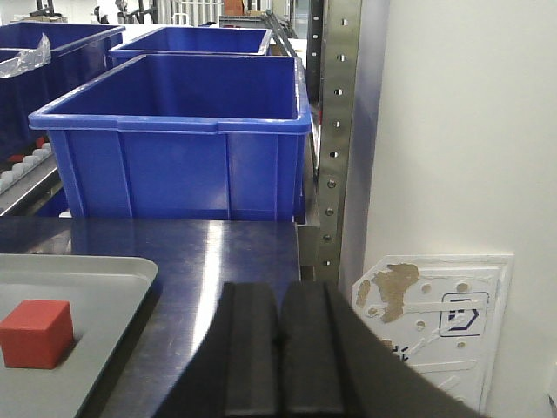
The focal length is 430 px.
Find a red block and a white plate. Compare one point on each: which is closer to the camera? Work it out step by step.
Red block: at (35, 333), depth: about 29.2 cm
White plate: at (439, 323), depth: about 83.7 cm
Comparison: 29.2 < 83.7
Closer: red block
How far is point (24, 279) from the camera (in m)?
0.418
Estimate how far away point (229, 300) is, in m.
0.102
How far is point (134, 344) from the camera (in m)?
0.338
